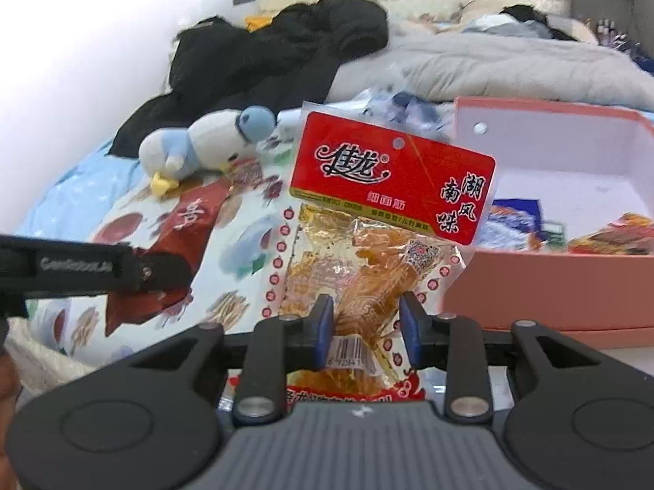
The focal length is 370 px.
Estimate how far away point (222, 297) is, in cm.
38.8
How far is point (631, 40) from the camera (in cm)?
144.7
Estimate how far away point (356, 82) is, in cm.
78.3
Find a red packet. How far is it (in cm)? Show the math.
Position in the image: (425, 186)
Edge pixels: (298, 152), (484, 202)
Size in pixels = √((484 − 298)² + (202 − 152)²) = 193 px
Real size ≈ 8.4 cm
Distance = focal length × real size / size in pixels = 370 × 8.4 / 193 = 16.1 cm
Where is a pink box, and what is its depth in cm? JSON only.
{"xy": [594, 164], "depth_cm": 48.9}
